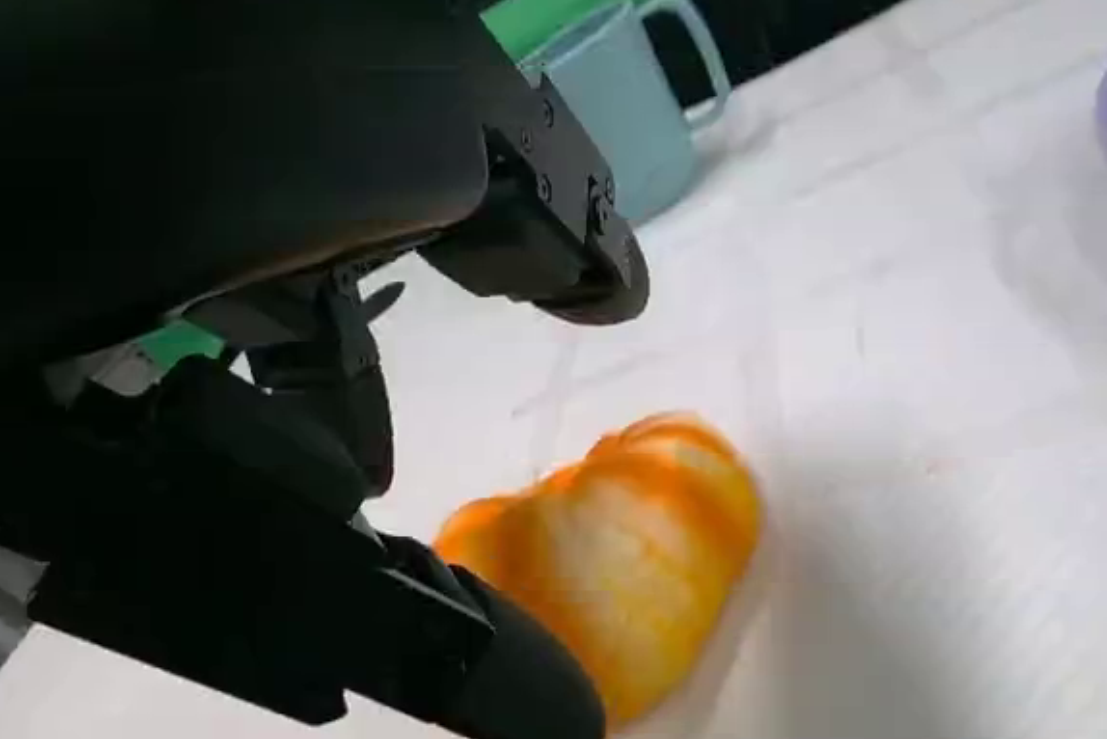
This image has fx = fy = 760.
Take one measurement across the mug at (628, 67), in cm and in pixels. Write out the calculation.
Real size ≈ 10.3 cm
Opposite edges: (592, 13), (697, 168)
Apparent size = √((697 - 592)² + (168 - 13)²) = 187 px
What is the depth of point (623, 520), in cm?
18.5
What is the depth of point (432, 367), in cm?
44.9
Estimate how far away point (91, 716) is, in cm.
37.8
